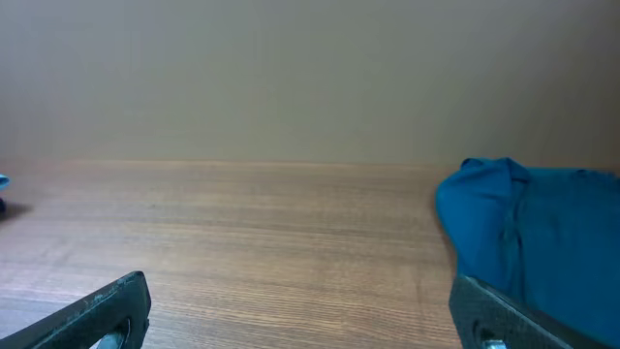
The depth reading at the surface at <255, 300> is 12.8 inches.
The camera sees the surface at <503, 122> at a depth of 21.1 inches.
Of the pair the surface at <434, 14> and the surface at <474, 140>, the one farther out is the surface at <474, 140>.
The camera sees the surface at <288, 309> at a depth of 12.3 inches.
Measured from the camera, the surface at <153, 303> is 12.9 inches away.
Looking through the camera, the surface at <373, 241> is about 15.7 inches away.
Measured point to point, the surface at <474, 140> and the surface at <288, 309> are 17.5 inches apart.
